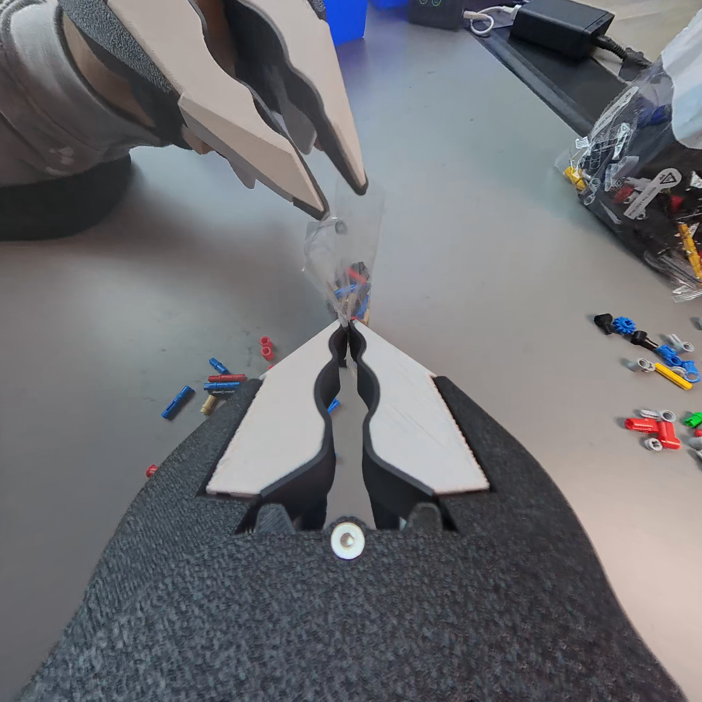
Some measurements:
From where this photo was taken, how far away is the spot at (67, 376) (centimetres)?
20.5 cm.

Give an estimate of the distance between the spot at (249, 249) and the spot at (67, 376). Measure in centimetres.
15.9 cm.

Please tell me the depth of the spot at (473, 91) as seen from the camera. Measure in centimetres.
35.1 cm.

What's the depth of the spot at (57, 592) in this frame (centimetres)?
15.6 cm.

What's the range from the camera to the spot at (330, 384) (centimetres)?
10.1 cm.

